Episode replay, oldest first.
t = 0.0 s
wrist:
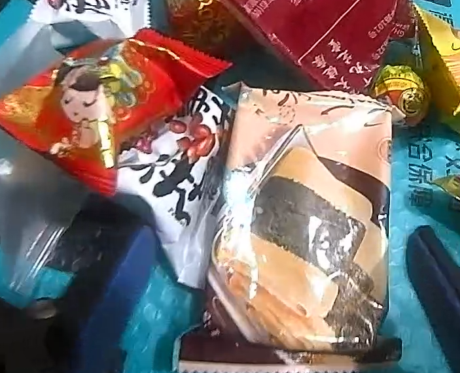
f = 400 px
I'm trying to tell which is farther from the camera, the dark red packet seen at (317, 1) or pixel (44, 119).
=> The dark red packet seen at (317, 1) sits farther back.
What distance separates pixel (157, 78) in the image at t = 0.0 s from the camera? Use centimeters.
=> 12 cm, roughly.
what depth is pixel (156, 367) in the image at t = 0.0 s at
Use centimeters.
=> Maybe 12 cm.
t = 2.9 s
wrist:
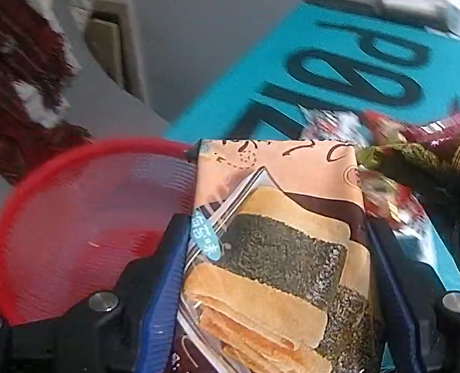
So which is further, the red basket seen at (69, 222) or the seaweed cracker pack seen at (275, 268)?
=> The red basket is deeper.
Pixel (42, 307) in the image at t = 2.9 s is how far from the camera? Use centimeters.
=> 23 cm, roughly.
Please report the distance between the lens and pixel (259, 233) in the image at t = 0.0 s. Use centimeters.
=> Roughly 12 cm.
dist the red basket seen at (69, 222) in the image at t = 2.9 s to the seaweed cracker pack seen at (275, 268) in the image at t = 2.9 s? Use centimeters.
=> approx 21 cm
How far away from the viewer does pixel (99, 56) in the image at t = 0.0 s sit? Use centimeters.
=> It's about 11 cm away.
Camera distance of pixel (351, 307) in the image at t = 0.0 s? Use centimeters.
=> About 11 cm from the camera.
